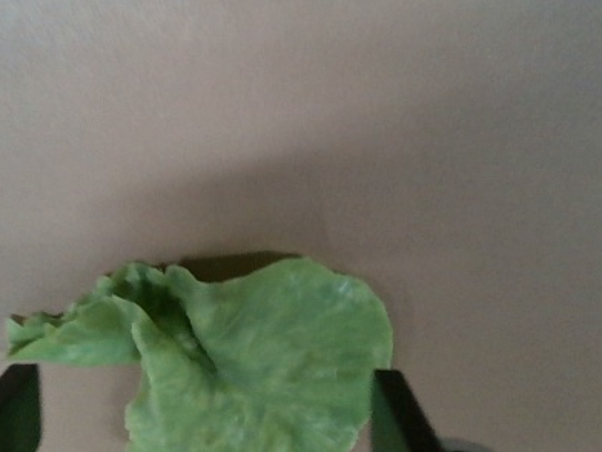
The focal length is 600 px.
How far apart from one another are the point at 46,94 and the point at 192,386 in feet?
0.39

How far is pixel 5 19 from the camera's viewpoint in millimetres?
176

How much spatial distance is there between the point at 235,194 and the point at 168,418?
91mm

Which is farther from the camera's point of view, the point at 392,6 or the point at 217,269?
the point at 217,269

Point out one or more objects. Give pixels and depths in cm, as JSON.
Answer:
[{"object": "wrinkled pale-green lettuce leaf", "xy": [248, 378], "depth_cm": 23.6}]

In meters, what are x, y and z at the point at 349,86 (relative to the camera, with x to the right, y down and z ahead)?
(0.016, -0.046, 0.195)

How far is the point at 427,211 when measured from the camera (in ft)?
0.71

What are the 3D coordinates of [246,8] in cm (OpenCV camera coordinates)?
(-1.7, -6.8, 18.2)

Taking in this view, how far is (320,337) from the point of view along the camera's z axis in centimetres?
23.1

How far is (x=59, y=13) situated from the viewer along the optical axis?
0.18m

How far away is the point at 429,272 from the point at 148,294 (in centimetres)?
10.4

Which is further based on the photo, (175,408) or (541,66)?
(175,408)

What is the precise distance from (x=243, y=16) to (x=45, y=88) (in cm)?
6.9

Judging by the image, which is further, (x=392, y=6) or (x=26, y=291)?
(x=26, y=291)

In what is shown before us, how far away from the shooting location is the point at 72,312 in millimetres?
220

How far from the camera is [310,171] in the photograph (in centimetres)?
20.6

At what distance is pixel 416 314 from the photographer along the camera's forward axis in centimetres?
23.4

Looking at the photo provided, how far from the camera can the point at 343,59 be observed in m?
0.19
